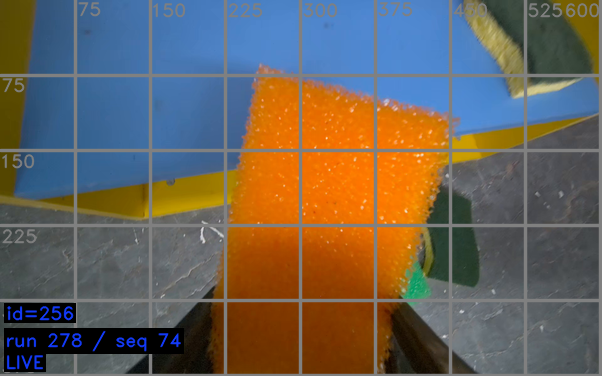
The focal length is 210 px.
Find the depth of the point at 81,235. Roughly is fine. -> Approx. 247 mm.
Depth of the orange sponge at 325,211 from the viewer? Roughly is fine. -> Approx. 73 mm.
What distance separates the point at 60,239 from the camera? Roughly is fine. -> Approx. 243 mm.
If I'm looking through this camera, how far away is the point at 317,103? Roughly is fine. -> Approx. 71 mm.
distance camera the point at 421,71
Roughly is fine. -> Approx. 187 mm.
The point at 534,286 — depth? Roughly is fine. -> Approx. 306 mm.
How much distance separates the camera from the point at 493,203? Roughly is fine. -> Approx. 331 mm.
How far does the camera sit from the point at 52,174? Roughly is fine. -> Approx. 129 mm.
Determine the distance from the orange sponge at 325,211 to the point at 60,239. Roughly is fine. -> Approx. 337 mm.
